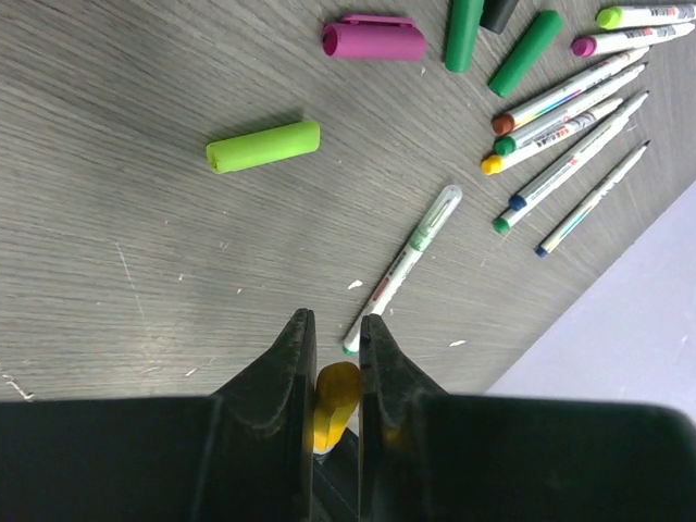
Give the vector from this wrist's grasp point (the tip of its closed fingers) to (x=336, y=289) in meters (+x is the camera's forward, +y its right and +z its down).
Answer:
(0.130, -0.002, -0.002)

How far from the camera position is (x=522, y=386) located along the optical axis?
71.9 centimetres

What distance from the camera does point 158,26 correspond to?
0.132 m

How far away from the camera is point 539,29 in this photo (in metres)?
0.219

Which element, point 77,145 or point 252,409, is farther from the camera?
point 77,145

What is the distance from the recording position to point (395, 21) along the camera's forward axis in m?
0.172

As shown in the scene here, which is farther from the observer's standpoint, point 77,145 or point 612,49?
point 612,49

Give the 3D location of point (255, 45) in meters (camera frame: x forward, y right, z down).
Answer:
(0.152, -0.030, -0.070)

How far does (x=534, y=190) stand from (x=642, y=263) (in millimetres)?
432

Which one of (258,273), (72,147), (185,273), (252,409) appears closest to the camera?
(252,409)

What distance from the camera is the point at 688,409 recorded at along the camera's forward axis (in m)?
0.605

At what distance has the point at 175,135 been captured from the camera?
15.6 centimetres

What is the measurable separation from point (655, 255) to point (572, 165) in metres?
0.412

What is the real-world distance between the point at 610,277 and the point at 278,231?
24.24 inches

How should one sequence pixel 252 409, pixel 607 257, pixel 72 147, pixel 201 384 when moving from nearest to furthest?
pixel 252 409, pixel 72 147, pixel 201 384, pixel 607 257

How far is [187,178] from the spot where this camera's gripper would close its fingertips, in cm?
7.5

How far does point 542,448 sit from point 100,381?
0.736ft

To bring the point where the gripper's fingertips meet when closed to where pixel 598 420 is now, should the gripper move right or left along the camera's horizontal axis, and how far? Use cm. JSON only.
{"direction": "right", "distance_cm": 2.2}

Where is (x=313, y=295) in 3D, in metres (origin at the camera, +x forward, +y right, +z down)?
(0.268, -0.020, 0.020)

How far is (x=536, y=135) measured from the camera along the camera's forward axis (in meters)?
0.277

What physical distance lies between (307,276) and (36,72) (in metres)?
0.156

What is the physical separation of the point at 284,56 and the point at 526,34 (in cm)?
12.9

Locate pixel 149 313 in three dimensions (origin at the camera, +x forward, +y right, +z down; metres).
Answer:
(0.202, -0.086, 0.023)

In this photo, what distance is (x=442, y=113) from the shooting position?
22.9 centimetres

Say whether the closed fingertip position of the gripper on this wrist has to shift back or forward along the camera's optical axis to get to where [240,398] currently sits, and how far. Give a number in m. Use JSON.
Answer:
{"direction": "back", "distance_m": 0.070}

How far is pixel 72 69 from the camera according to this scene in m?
0.126

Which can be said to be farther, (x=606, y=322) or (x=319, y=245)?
(x=606, y=322)
